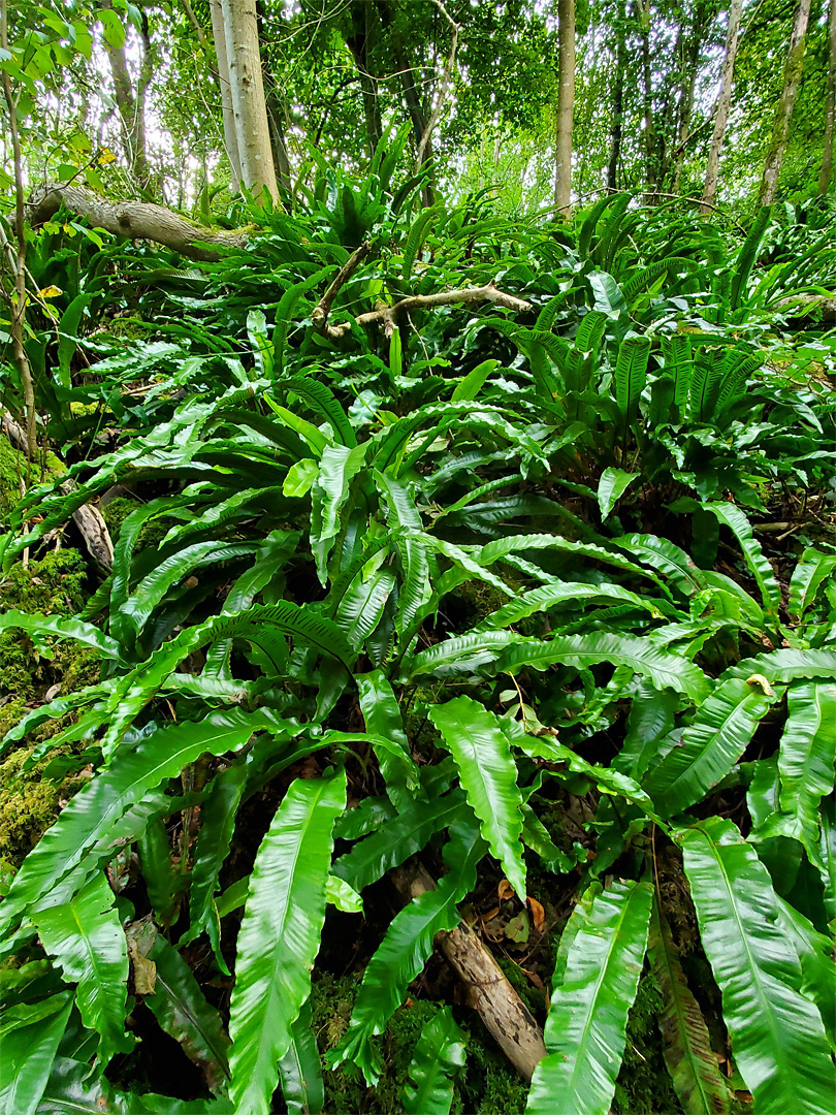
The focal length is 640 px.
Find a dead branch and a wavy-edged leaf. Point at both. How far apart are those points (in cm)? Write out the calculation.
Dead branch: at (483, 981), depth: about 59.8 cm
Wavy-edged leaf: at (409, 949), depth: about 55.3 cm
Offset in the image plane: about 9.0 cm
Depth offset = 59.8 - 55.3 = 4.5 cm
Distance = sqrt(offset in the image plane^2 + depth offset^2) = sqrt(9.0^2 + 4.5^2) = 10.1 cm
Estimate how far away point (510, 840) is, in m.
0.513
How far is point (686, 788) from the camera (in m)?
0.595
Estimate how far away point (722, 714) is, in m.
0.609
